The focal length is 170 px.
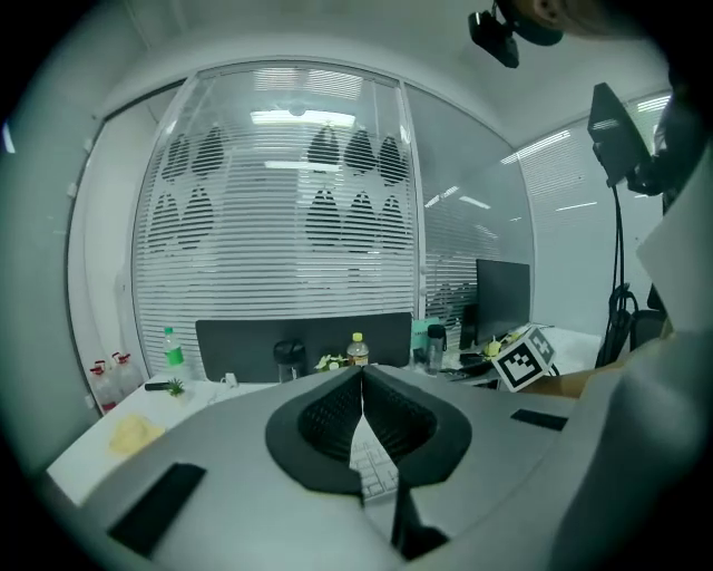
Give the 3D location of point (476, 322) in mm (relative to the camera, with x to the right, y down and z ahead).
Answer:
(491, 159, 606)

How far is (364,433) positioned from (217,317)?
0.604 meters

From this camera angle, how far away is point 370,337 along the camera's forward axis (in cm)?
59.5

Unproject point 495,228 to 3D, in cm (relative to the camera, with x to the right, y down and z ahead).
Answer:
(85.2, -35.2, 84.5)

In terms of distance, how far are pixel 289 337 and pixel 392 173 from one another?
0.807 m

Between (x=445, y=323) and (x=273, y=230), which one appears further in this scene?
(x=445, y=323)

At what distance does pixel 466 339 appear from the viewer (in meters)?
0.726

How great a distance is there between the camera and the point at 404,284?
27.41 inches

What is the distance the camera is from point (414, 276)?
27.41 inches

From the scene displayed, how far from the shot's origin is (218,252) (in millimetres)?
501

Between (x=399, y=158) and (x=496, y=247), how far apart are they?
77.3cm

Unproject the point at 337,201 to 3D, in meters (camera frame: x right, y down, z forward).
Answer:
(-0.084, -0.331, 0.624)

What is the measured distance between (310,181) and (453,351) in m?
1.005

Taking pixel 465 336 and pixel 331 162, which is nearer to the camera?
pixel 331 162

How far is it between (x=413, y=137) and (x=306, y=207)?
0.628 meters

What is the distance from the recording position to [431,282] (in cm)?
73.4

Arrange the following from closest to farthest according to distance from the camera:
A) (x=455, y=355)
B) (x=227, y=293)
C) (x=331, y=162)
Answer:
(x=227, y=293) → (x=331, y=162) → (x=455, y=355)

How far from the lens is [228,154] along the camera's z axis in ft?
1.564

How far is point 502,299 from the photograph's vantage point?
650 millimetres

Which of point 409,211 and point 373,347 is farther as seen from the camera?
point 409,211

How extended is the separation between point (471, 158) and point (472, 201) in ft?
1.025

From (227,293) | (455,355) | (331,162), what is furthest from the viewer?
(455,355)

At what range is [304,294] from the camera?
59.1 cm
